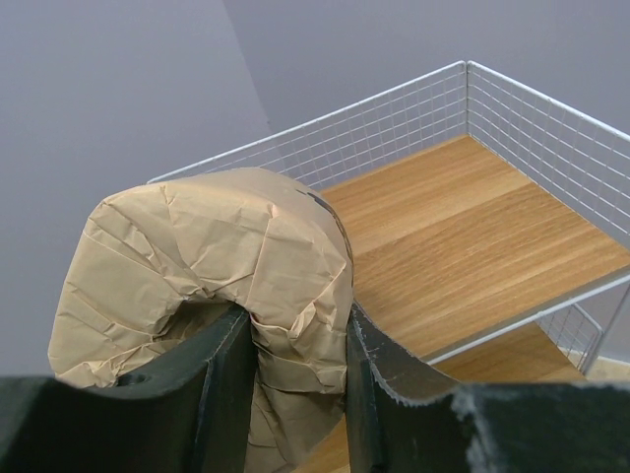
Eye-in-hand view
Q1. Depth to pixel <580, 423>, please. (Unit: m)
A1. 0.031 m.

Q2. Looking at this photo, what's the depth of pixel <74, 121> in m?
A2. About 0.449 m from the camera.

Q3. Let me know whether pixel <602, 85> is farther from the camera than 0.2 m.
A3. yes

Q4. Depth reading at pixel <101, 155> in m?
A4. That's 0.482 m.

